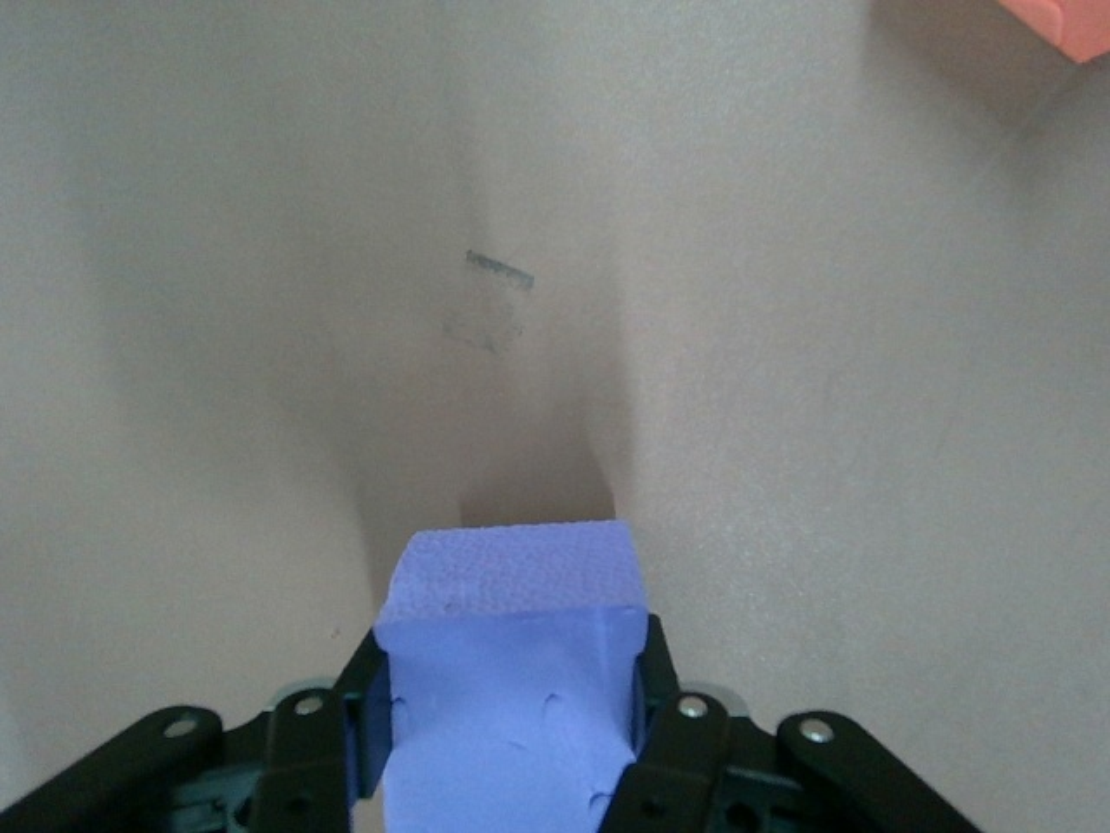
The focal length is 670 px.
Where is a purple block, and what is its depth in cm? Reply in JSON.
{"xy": [510, 629], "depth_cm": 13.4}
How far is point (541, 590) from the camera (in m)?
0.142
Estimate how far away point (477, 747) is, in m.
0.137
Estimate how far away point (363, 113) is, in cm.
18.0
